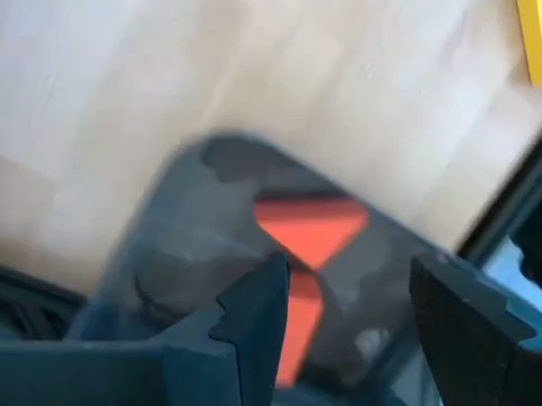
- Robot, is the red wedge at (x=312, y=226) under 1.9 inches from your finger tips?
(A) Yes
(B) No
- B
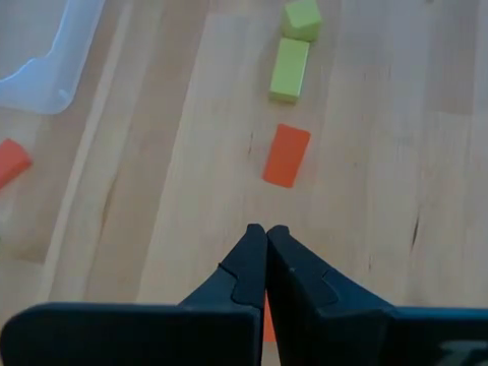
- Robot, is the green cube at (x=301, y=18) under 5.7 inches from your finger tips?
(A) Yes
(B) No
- B
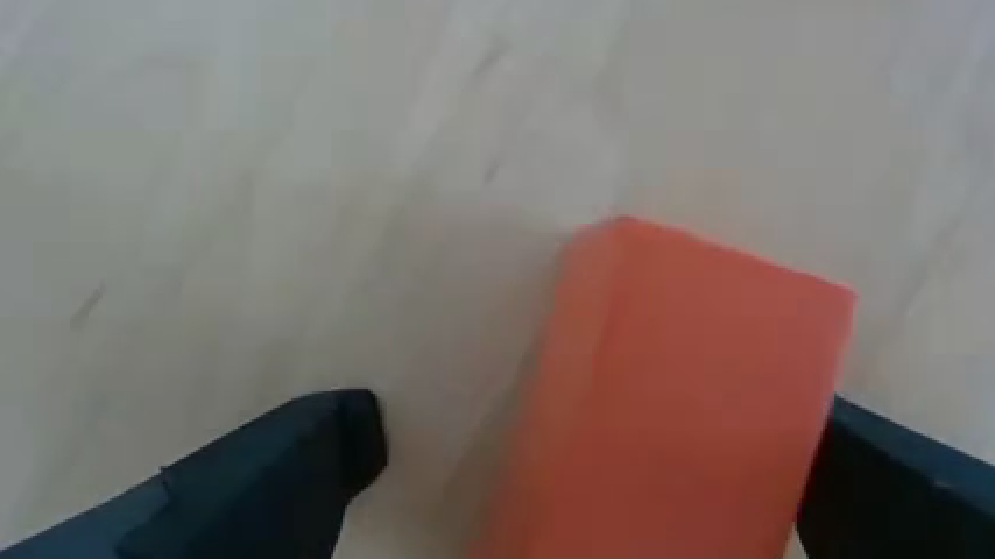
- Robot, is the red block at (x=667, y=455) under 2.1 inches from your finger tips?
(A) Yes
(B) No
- A
